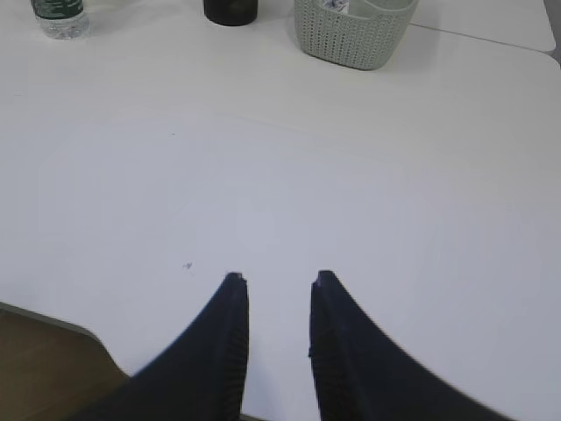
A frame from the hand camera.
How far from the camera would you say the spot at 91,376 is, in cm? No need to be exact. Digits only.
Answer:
32
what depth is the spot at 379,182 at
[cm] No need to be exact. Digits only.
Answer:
45
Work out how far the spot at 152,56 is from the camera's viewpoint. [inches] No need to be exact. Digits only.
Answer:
22
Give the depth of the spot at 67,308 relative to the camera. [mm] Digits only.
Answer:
337
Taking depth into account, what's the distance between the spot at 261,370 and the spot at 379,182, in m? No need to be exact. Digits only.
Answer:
0.22
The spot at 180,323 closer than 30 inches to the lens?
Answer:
yes
